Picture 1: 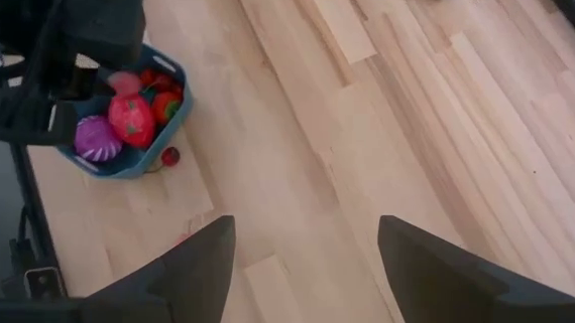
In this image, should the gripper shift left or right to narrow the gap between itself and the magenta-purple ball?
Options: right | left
left
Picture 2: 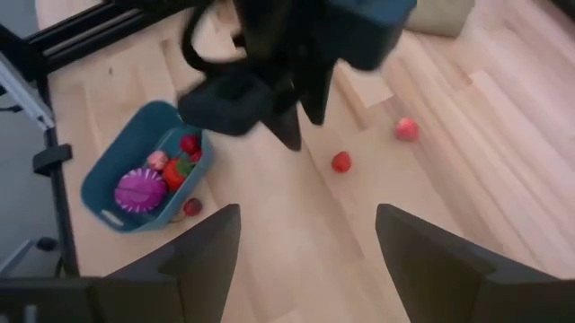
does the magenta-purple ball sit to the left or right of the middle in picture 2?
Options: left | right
left
